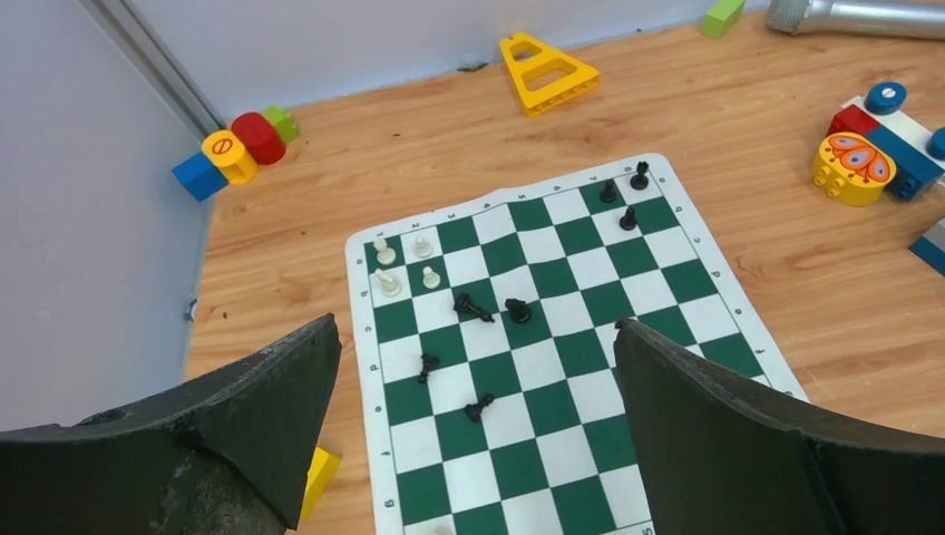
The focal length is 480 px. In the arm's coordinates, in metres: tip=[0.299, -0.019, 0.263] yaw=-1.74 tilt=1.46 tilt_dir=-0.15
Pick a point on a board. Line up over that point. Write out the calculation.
Board: pixel (526, 473)
Where the gripper would land: (529, 474)
Offset right in the image ≈ -0.002 m
Offset up in the image ≈ 0.001 m
Image right, in the arm's axes = (cos(yaw), sin(yaw)) = (cos(-1.74), sin(-1.74)) = (-0.168, -0.986)
Image up, in the arm's axes = (-sin(yaw), cos(yaw)) = (0.986, -0.168)
Move = offset right × image right + offset up × image up = -0.002 × (-0.168, -0.986) + 0.001 × (0.986, -0.168) = (0.001, 0.002) m
Goal = tip + move = (0.299, -0.019) + (0.001, 0.002) = (0.300, -0.017) m
Distance to move = √(0.001² + 0.002²) = 0.002 m
Already lined up (within 0.02 m)? 0.002 < 0.02, so yes
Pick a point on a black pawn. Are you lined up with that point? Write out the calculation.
Black pawn: pixel (609, 194)
Where the gripper would land: (529, 474)
Offset right in the image ≈ 0.089 m
Offset up in the image ≈ 0.250 m
Image right, in the arm's axes = (cos(yaw), sin(yaw)) = (cos(-1.74), sin(-1.74)) = (-0.168, -0.986)
Image up, in the arm's axes = (-sin(yaw), cos(yaw)) = (0.986, -0.168)
Move = offset right × image right + offset up × image up = 0.089 × (-0.168, -0.986) + 0.250 × (0.986, -0.168) = (0.232, -0.130) m
Goal = tip + move = (0.299, -0.019) + (0.232, -0.130) = (0.531, -0.149) m
Distance to move = √(0.232² + (-0.130)²) = 0.266 m
Lined up (within 0.02 m)? 0.266 ≥ 0.02, so no
